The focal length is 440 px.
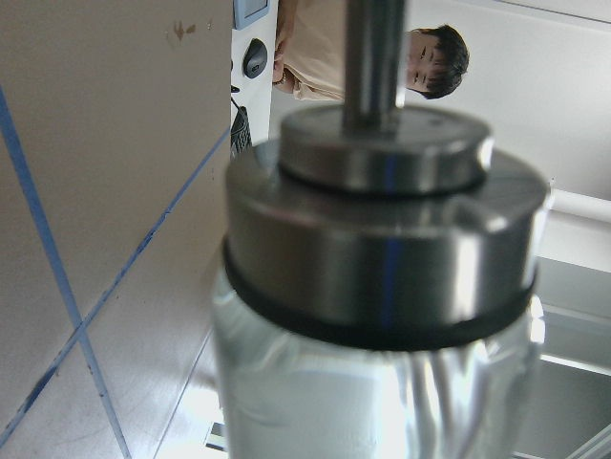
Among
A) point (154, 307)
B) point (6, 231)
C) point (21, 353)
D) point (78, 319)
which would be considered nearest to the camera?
point (6, 231)

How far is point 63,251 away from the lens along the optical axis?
1.119 feet

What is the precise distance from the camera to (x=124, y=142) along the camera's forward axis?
0.393 metres

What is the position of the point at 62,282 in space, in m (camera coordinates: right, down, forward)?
(-0.193, 0.043, 0.349)

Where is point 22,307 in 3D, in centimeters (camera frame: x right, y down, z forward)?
(-19.9, 5.6, 30.8)

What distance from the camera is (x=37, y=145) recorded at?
287mm

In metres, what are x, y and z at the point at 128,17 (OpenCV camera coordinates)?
(-0.143, -0.169, 0.354)

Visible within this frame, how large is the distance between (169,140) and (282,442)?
34.2cm

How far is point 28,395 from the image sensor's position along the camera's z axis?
338mm

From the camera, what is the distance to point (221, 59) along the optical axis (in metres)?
0.581

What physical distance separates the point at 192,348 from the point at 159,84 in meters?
0.492

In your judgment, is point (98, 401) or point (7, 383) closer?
point (7, 383)

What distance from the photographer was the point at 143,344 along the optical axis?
1.797 feet

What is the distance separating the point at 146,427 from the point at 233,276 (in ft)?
1.366

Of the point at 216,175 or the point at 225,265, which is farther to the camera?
the point at 216,175

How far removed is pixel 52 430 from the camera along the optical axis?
0.381 metres

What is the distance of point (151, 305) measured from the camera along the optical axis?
0.543m

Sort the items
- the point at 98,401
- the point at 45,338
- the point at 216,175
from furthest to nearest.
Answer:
1. the point at 216,175
2. the point at 98,401
3. the point at 45,338

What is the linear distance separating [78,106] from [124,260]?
0.576 feet

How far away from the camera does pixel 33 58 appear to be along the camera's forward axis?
26.6 centimetres

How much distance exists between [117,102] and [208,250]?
0.392m

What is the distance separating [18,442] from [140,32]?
34.3 cm
